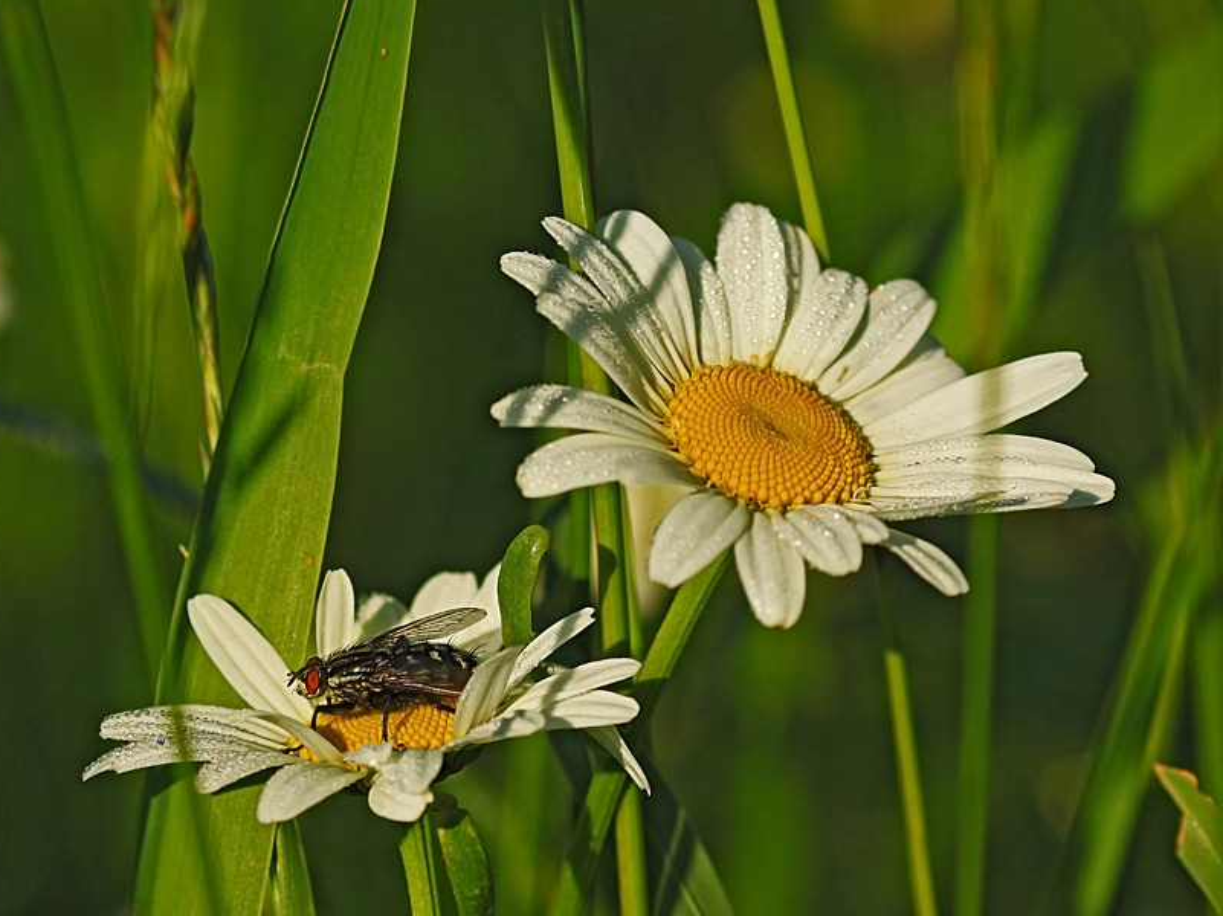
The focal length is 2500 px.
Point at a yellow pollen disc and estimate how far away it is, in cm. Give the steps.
Position in the image: (768, 438)
Endpoints: (671, 400), (872, 478)
Span in the image = √((872 − 671)² + (478 − 400)²) = 216 px
Physical span ≈ 1.4 cm
Depth = focal length × physical span / span in the image = 2500 × 1.4 / 216 = 16.2 cm
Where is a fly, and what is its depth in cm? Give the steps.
Position in the image: (393, 667)
Endpoints: (295, 689), (483, 616)
Span in the image = √((483 − 295)² + (689 − 616)²) = 202 px
Physical span ≈ 1.3 cm
Depth = focal length × physical span / span in the image = 2500 × 1.3 / 202 = 16.1 cm
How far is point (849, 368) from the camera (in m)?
0.17
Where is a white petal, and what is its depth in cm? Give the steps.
Position in the image: (988, 469)
Endpoints: (878, 467), (1113, 481)
Span in the image = √((1113 − 878)² + (481 − 467)²) = 235 px
Physical span ≈ 1.5 cm
Depth = focal length × physical span / span in the image = 2500 × 1.5 / 235 = 16.0 cm
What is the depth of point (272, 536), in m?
0.17
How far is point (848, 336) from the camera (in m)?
0.17
